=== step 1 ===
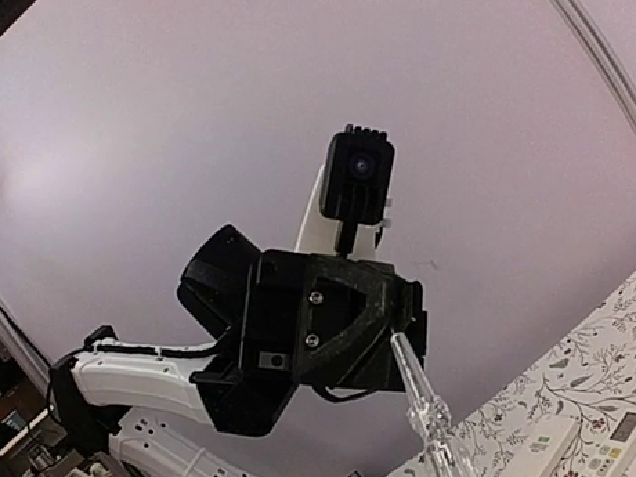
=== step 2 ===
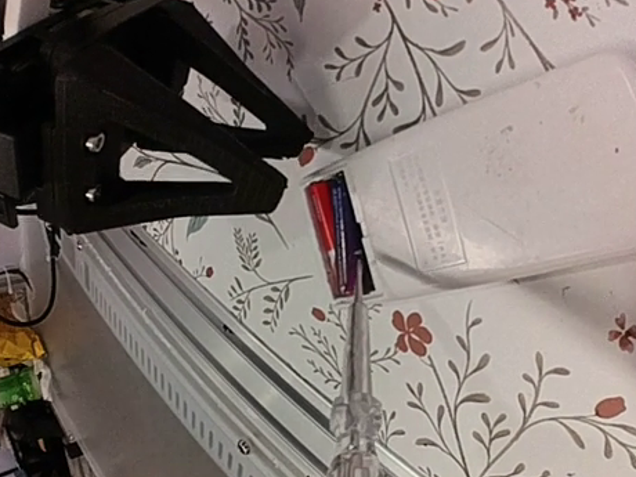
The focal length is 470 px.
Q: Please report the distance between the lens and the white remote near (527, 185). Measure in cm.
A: 12.1
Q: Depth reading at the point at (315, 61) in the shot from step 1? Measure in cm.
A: 63.9
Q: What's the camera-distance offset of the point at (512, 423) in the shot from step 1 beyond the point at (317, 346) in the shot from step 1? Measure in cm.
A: 32.1
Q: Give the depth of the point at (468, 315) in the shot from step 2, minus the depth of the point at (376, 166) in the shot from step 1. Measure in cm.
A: -10.4
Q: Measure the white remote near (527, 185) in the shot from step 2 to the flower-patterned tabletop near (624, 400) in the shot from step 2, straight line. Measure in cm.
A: 7.5
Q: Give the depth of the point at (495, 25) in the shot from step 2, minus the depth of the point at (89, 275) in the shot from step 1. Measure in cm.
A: -52.0
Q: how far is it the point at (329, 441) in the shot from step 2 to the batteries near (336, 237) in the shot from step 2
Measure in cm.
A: 11.1
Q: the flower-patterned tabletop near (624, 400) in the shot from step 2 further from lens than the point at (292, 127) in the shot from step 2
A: no
